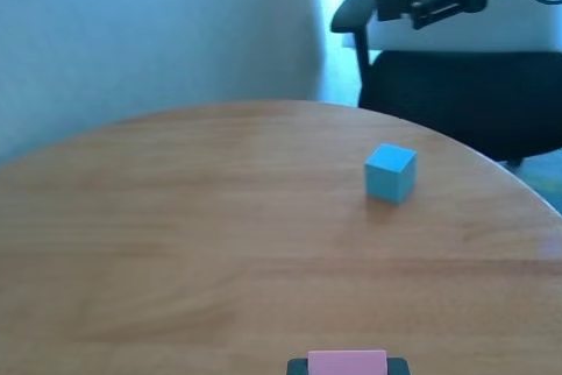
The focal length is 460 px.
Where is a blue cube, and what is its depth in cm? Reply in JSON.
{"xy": [390, 167], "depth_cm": 33.9}
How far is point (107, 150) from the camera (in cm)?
45.4
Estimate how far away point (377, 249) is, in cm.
32.5
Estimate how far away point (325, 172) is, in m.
0.393
